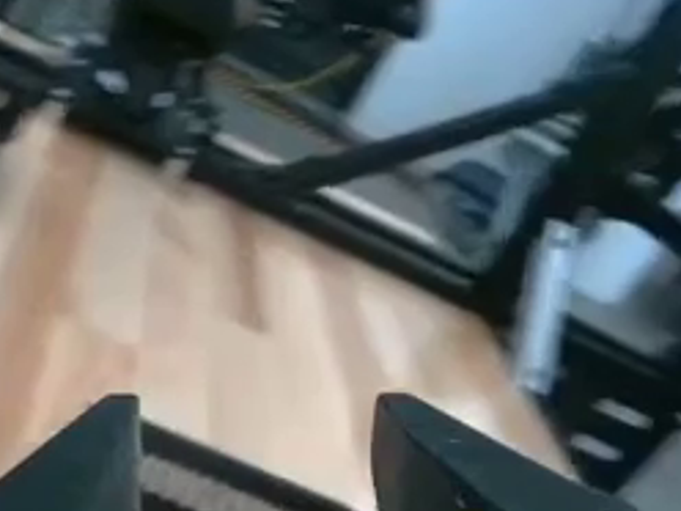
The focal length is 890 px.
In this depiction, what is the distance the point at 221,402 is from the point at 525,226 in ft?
1.36

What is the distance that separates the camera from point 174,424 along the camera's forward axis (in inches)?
16.39

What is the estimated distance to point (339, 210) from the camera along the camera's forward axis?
79.5 cm

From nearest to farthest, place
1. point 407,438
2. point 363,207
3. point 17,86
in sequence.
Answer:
point 407,438 → point 17,86 → point 363,207

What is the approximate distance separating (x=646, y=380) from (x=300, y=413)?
0.47 metres

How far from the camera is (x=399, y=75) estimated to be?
4.11m

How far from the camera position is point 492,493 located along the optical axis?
0.262 ft

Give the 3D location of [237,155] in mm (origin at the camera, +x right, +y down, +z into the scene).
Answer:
(-91, -86, 765)

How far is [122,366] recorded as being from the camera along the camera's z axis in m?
0.43

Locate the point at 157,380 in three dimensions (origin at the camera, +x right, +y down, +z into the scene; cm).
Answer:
(-9.3, 6.3, 44.2)

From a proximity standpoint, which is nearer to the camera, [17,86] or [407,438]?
[407,438]

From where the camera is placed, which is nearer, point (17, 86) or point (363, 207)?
point (17, 86)

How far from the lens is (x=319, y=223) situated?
764 mm

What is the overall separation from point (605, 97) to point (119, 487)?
2.332 ft

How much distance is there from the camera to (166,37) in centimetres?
68.2

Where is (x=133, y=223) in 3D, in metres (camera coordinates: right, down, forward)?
(-0.141, -0.021, 0.591)

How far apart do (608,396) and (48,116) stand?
55.6 cm

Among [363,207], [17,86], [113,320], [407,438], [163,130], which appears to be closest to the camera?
[407,438]

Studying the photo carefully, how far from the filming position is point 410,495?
9.4 centimetres

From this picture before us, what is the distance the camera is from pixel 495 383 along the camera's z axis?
702 mm

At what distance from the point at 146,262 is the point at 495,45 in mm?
3701

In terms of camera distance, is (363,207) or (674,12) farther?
(363,207)

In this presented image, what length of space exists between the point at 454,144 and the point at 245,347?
0.984ft
